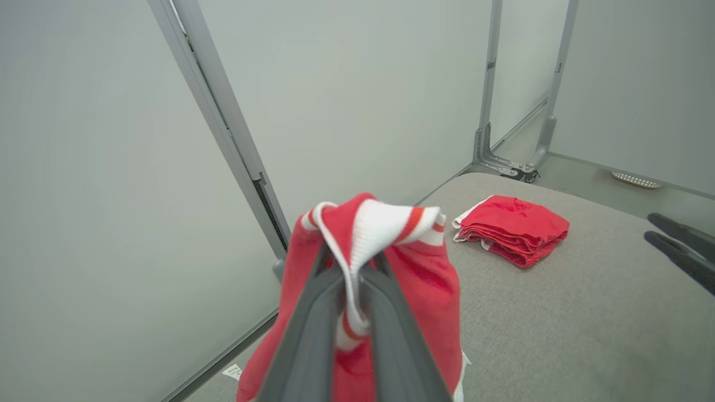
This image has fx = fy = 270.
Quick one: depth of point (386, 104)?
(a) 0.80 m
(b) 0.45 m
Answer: a
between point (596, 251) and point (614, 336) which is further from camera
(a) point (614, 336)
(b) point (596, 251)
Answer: b
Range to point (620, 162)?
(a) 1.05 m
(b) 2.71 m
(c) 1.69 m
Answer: a
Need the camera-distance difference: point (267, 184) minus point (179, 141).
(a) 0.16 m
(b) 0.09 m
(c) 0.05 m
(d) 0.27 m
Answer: a
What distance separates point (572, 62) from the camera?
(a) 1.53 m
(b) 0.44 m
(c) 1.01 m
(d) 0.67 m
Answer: c
